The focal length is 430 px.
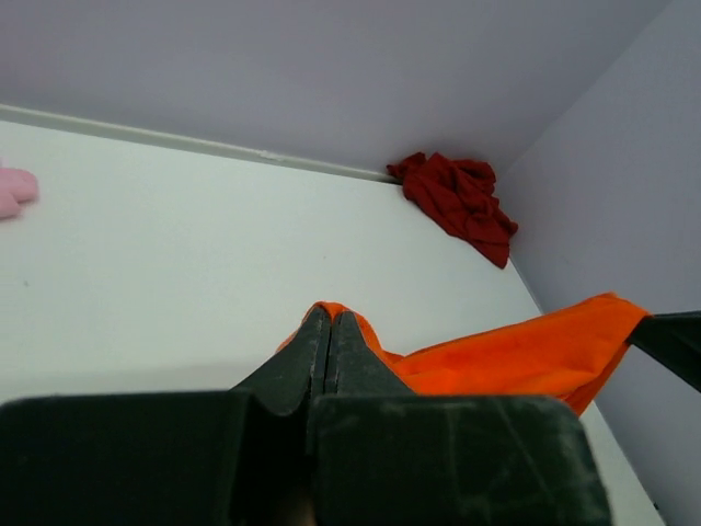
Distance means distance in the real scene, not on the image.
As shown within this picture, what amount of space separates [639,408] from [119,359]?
79.7 cm

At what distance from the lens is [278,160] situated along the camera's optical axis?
0.746m

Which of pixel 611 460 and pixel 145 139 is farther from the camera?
pixel 611 460

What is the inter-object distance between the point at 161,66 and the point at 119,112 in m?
0.097

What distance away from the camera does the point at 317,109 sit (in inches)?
27.45

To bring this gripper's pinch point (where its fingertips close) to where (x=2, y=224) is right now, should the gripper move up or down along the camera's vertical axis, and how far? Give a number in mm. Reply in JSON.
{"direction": "up", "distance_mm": 64}

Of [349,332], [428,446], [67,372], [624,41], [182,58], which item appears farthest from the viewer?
[624,41]

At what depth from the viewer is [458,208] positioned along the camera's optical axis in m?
0.857

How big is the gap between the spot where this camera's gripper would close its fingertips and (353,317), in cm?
1.8

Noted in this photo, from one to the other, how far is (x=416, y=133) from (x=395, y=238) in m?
0.212

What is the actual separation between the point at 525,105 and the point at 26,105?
813 mm

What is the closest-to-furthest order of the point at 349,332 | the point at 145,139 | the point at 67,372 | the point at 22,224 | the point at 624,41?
the point at 349,332
the point at 67,372
the point at 22,224
the point at 145,139
the point at 624,41

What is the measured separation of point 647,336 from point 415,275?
0.413m

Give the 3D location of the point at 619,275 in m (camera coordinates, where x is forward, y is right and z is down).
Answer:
(0.765, 0.479, 0.012)

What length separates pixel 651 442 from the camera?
709 millimetres

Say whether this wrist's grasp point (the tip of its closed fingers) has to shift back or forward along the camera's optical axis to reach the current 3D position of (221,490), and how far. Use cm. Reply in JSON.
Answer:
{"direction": "back", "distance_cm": 11.4}

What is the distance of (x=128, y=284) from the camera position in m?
0.479

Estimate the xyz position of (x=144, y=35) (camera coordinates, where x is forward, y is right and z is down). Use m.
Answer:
(0.528, -0.261, -0.291)

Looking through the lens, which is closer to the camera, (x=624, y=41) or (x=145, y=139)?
(x=145, y=139)

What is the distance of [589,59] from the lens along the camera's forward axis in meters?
0.768

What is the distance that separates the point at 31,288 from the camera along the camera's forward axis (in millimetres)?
429

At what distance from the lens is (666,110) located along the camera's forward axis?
27.87 inches

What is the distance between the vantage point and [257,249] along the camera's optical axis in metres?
0.597

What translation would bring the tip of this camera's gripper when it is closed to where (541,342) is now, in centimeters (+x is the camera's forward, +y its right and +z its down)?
(18.7, 15.4, 4.2)

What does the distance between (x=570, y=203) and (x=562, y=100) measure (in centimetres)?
20.2

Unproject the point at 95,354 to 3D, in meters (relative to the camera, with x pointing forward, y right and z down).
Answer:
(0.421, -0.255, 0.085)

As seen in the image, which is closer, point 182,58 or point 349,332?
point 349,332
